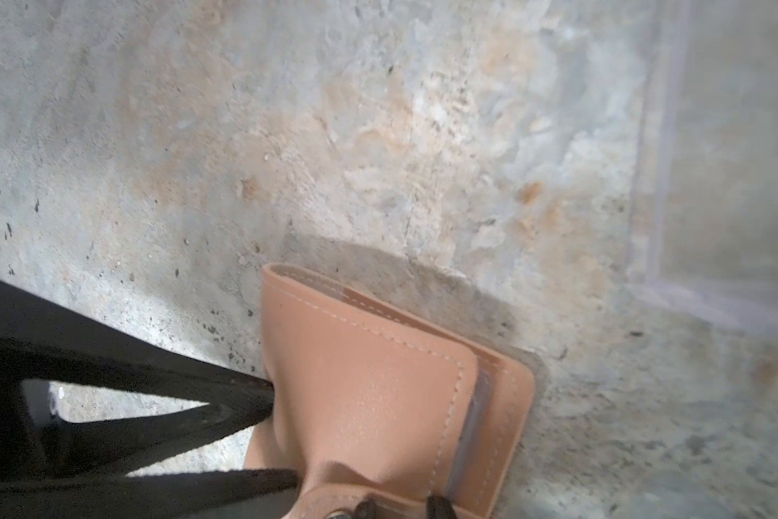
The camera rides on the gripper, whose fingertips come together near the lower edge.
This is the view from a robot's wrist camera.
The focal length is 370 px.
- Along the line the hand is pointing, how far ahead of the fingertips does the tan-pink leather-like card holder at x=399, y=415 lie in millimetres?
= 13
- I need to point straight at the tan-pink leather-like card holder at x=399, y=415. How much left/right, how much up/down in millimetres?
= 2 to the left, then 20 up
